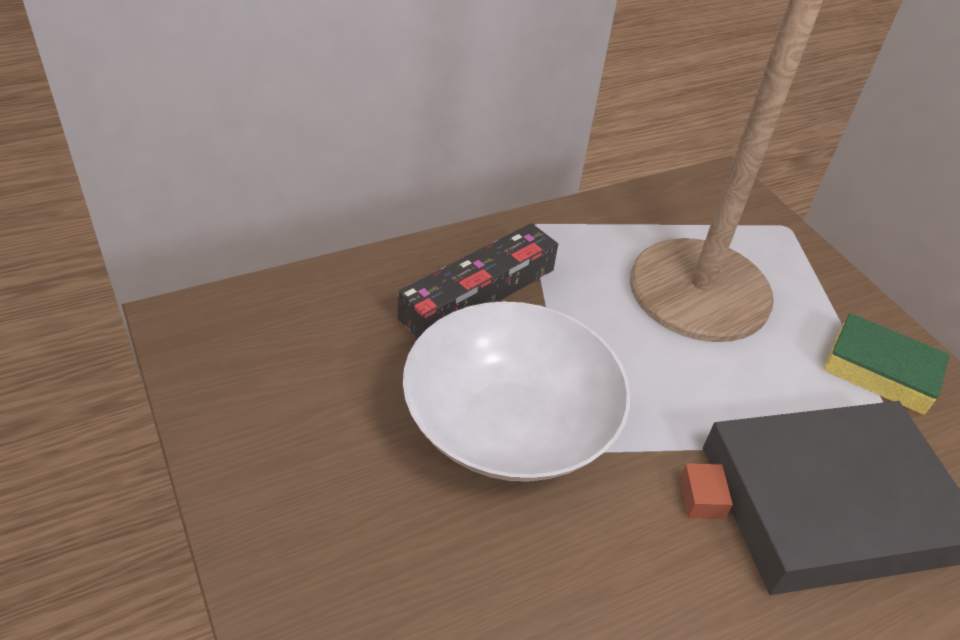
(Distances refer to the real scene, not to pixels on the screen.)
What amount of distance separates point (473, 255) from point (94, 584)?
2.825 ft

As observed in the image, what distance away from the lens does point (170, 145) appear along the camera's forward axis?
105.5 centimetres

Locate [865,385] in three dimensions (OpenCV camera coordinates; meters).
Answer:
(0.360, 0.061, 0.796)

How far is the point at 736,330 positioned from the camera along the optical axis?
0.822 meters

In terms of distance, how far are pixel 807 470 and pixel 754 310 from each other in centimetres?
20.8

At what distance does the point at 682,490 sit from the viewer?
705 mm

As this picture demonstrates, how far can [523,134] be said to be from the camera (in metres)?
1.304

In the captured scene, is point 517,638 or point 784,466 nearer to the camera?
point 517,638

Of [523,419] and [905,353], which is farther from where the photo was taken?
[905,353]

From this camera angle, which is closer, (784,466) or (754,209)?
(784,466)

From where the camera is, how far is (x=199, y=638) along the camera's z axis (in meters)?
1.237

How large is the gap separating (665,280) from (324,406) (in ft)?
1.198

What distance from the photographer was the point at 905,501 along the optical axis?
66.8cm

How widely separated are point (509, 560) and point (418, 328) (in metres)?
0.238

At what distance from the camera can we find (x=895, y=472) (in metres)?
0.687

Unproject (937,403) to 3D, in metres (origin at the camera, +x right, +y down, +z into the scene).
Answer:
(0.427, 0.078, 0.797)

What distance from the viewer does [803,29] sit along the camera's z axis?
66.0 cm
